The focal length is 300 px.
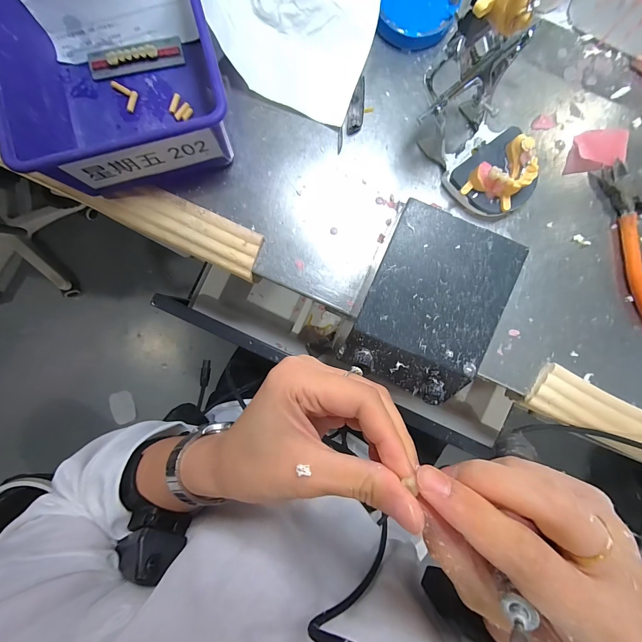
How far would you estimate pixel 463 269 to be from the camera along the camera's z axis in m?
0.189

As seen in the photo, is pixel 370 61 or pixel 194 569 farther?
pixel 370 61

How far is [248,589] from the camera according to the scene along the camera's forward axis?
0.196 m

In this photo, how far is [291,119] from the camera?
0.895ft

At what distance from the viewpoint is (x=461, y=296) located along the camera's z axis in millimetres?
189

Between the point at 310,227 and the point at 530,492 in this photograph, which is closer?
the point at 530,492

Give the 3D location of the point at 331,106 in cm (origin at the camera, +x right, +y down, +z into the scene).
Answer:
(0.9, -19.2, 26.8)

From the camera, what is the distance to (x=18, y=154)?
20.6cm

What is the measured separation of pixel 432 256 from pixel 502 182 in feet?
0.385

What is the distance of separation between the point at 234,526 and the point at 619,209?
0.427 m

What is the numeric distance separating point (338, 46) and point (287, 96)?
60 millimetres

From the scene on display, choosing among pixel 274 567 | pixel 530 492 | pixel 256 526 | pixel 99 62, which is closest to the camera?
pixel 530 492

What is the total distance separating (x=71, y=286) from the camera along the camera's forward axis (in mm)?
1026

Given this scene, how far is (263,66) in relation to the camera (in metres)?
0.269

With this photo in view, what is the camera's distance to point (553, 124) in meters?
0.270

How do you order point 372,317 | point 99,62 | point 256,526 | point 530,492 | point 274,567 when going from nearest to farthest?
point 530,492
point 372,317
point 274,567
point 256,526
point 99,62

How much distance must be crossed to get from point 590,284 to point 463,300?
0.179 meters

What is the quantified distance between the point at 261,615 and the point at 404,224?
25.8cm

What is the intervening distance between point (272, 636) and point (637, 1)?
1.742 ft

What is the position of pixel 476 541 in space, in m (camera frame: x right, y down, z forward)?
(0.060, 0.085, 0.116)

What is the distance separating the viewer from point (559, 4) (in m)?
0.275

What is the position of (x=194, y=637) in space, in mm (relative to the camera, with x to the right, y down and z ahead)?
(-70, 176, 167)
